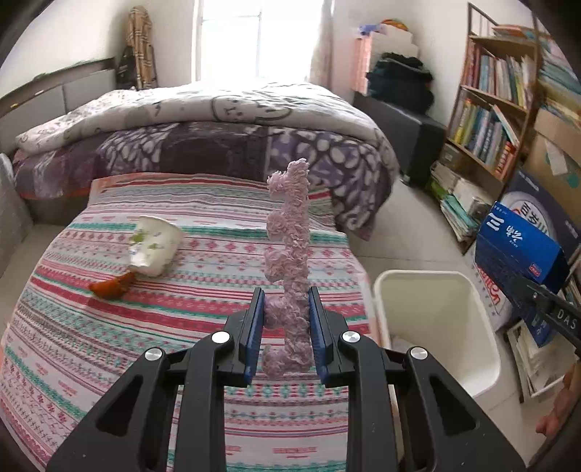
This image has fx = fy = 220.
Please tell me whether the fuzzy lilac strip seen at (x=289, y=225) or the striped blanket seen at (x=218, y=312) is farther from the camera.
the striped blanket
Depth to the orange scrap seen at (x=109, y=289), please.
22.7 cm
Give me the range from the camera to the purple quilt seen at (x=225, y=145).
45.3 cm
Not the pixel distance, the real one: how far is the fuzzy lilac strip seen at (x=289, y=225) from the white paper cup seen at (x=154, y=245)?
22.1 cm
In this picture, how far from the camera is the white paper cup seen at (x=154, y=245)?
26.6 cm
